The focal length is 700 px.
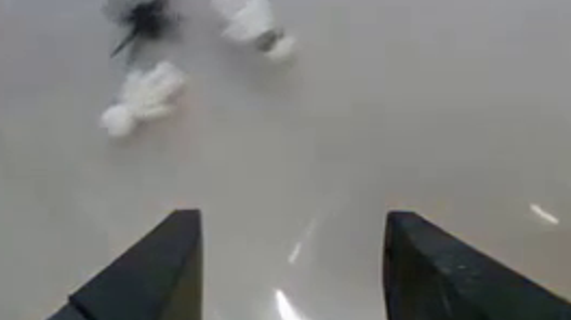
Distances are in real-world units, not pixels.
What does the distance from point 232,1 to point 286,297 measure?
0.110 metres

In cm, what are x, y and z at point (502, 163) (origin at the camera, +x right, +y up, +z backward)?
(7.2, -0.1, -24.1)

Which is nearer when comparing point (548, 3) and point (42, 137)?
point (548, 3)

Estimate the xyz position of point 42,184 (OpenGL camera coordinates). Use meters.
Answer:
(-0.098, -0.010, -0.278)

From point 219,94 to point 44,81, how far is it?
76mm

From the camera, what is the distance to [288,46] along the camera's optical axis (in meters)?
0.251

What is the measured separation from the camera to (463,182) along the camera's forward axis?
24.3 centimetres

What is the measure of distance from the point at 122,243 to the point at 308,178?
76 millimetres

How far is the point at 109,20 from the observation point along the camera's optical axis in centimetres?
27.6

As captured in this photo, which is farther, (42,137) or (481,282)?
(42,137)

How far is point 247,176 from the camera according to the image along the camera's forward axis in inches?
10.22

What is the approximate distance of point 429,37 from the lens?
0.249 m

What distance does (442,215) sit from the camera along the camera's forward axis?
244 mm

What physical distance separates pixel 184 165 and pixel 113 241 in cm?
4.1

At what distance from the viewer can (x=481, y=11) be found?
0.246 metres

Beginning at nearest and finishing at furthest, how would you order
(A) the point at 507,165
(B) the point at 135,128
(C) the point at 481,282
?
(C) the point at 481,282 < (A) the point at 507,165 < (B) the point at 135,128

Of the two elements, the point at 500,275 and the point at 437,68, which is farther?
the point at 437,68

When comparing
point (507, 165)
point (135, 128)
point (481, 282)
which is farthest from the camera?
point (135, 128)

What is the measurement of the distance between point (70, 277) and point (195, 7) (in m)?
0.116

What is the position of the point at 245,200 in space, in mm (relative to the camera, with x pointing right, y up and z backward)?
(-15, -14, -259)

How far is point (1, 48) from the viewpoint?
11.29 inches

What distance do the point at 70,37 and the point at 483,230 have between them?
174mm

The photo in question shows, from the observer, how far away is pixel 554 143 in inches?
9.36
